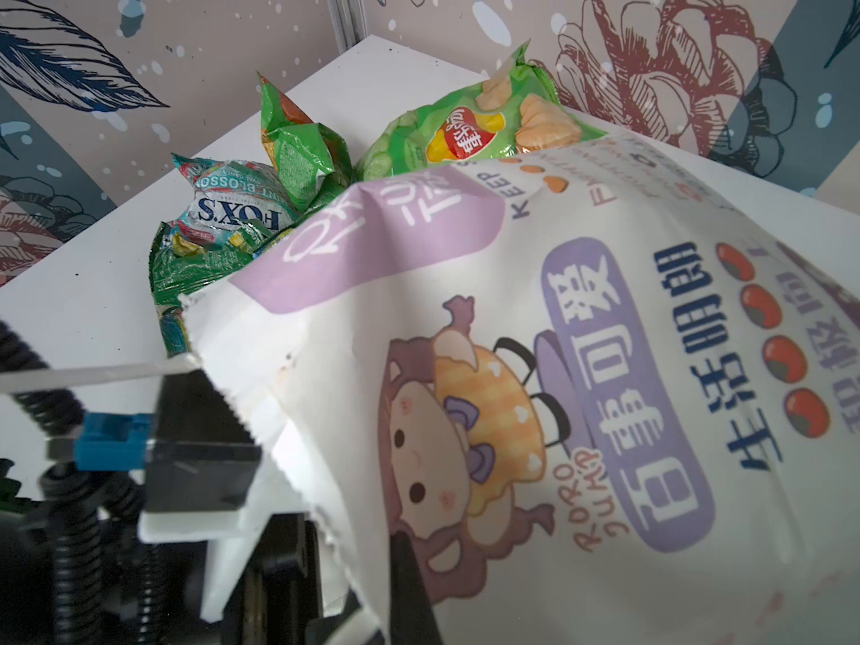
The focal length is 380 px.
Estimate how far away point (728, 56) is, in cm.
32.6
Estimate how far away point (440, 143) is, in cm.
33.7
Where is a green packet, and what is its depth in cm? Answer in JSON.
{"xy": [307, 149], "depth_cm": 35.6}
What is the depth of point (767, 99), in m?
0.323
